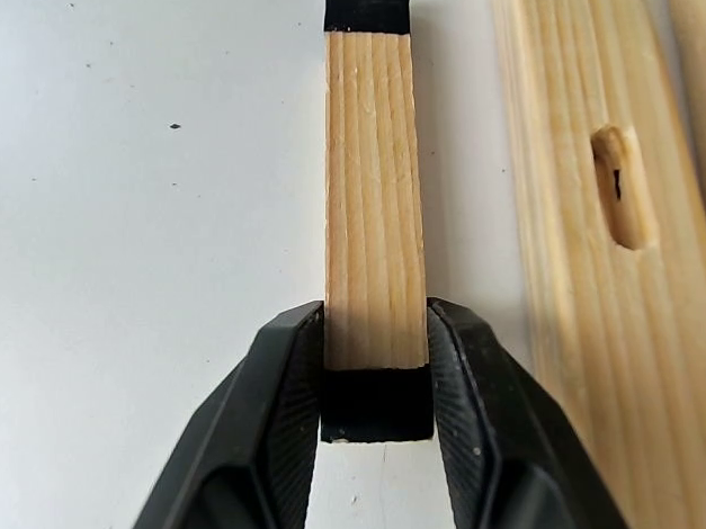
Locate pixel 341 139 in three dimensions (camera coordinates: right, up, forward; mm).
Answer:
(-3, 37, 105)

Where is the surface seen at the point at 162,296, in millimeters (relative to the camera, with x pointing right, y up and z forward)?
(-62, -11, 114)

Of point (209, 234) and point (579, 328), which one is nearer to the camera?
point (579, 328)

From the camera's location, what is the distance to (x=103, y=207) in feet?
0.40

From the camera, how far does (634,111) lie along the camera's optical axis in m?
0.10

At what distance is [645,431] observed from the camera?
77 millimetres

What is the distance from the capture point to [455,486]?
0.211ft

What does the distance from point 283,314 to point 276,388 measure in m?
0.03

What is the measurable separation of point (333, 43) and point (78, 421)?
141 millimetres

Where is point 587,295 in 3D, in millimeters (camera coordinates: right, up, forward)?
(63, -8, 89)

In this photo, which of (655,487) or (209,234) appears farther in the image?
(209,234)

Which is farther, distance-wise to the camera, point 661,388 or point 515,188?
point 515,188

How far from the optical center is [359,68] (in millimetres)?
110

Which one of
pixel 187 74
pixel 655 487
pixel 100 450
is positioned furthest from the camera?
pixel 187 74

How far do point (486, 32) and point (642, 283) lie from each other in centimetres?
10.9

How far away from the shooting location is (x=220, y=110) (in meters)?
0.13

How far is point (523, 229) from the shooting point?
0.367ft

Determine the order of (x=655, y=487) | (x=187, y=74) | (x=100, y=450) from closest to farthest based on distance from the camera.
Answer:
(x=655, y=487) → (x=100, y=450) → (x=187, y=74)

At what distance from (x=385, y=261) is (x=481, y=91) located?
3.23 inches

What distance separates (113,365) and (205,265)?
0.04m

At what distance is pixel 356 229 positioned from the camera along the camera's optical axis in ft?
0.32

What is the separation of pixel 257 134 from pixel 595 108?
0.11m

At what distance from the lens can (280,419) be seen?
6.0 cm
